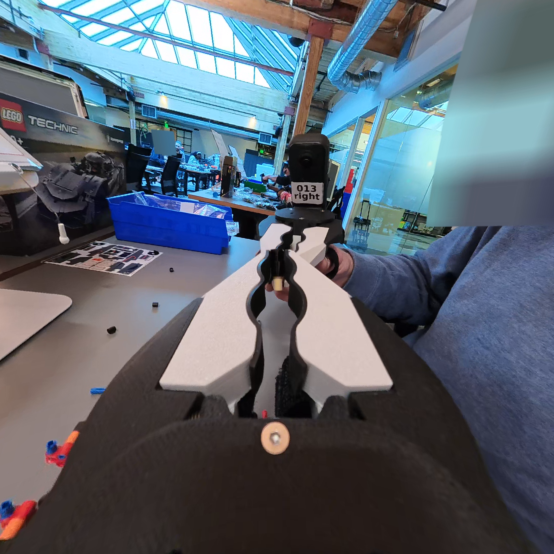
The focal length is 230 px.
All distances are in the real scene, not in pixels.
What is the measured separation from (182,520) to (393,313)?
16.23 inches

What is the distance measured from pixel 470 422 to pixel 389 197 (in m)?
3.62

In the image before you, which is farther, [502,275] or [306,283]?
[502,275]

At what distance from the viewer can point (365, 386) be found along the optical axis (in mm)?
63

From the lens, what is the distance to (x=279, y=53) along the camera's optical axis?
477.2 cm

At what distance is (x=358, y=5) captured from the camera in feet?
10.55

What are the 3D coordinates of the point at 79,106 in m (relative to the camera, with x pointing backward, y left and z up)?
(-0.739, 0.627, 0.542)

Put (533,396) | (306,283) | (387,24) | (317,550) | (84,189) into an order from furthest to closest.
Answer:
(387,24)
(84,189)
(533,396)
(306,283)
(317,550)

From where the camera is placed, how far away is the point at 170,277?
474 mm

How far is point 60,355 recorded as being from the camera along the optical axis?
0.851 ft

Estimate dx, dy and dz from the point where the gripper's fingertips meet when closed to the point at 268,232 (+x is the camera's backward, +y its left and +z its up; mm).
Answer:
(-92, 9, 32)

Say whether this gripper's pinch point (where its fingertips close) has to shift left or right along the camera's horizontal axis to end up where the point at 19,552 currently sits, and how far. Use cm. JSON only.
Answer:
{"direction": "left", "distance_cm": 4.3}

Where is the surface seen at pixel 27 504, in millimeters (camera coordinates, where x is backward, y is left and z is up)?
(-136, 146, -133)

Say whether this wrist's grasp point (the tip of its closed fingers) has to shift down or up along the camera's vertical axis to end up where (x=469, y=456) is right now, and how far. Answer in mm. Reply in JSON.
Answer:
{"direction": "down", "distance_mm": 54}

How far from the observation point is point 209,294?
97 mm

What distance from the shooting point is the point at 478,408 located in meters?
0.24

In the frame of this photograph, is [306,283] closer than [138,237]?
Yes

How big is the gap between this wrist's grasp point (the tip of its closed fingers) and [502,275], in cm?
28.5

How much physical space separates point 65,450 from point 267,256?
20.0 centimetres

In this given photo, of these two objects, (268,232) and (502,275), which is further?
(502,275)

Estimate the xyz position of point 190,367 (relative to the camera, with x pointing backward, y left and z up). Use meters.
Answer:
(-0.068, 0.025, -0.026)

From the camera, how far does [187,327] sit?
0.265 feet

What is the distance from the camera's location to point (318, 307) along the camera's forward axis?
3.52 inches

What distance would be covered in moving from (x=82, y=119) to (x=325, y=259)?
64.3 centimetres

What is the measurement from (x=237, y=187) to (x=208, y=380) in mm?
3208

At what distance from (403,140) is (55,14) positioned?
7.08m

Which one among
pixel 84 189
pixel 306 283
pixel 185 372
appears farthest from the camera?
pixel 84 189
